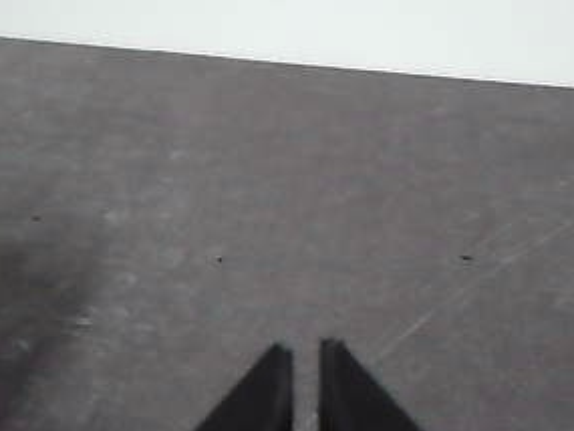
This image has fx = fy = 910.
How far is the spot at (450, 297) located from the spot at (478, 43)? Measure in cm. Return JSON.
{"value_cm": 33.6}
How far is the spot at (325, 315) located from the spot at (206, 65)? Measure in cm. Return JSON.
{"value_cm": 35.0}
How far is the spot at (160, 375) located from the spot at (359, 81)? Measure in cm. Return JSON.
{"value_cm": 39.0}
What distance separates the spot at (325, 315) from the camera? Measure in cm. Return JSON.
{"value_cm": 42.1}
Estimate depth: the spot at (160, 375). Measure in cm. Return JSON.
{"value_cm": 37.5}
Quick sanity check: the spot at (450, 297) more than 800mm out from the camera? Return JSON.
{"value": false}
